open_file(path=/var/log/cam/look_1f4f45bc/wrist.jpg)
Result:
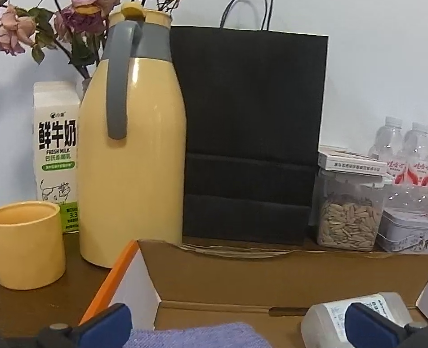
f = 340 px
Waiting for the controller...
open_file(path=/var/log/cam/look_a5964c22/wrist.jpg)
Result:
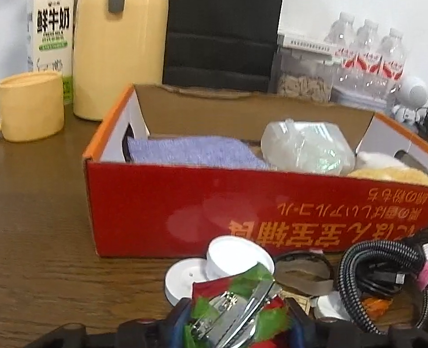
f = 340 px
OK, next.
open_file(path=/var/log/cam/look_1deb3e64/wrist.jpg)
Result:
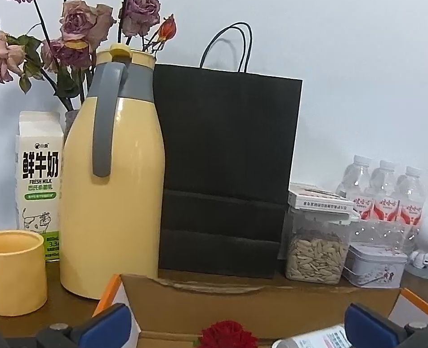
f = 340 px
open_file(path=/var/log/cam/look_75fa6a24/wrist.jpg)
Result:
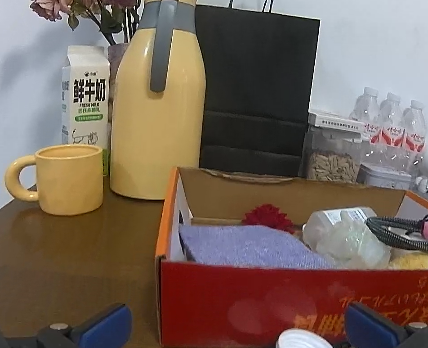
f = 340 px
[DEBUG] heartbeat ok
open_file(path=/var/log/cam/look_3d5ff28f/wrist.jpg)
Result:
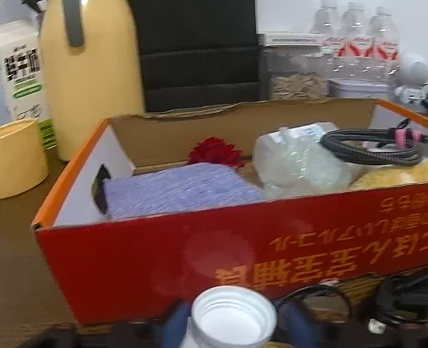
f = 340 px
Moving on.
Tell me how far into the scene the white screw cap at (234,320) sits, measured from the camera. 148 millimetres
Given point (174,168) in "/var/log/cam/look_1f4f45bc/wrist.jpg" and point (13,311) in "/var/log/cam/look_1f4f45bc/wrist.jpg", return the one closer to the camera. point (13,311) in "/var/log/cam/look_1f4f45bc/wrist.jpg"
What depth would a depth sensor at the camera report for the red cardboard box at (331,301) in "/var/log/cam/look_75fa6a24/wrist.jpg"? 197 millimetres
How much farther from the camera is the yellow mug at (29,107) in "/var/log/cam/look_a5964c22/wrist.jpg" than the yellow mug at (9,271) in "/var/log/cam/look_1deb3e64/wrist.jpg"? 70 millimetres
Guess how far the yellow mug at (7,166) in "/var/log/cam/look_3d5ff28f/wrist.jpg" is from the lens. 353 millimetres
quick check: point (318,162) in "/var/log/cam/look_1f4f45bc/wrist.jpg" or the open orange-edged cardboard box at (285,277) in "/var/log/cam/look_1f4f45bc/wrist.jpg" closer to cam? the open orange-edged cardboard box at (285,277) in "/var/log/cam/look_1f4f45bc/wrist.jpg"
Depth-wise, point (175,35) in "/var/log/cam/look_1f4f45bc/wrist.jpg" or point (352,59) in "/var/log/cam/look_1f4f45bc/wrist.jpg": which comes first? point (175,35) in "/var/log/cam/look_1f4f45bc/wrist.jpg"
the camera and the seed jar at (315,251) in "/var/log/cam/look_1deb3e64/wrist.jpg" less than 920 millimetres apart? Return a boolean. true
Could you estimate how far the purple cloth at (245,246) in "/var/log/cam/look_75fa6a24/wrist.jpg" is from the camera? 275 millimetres
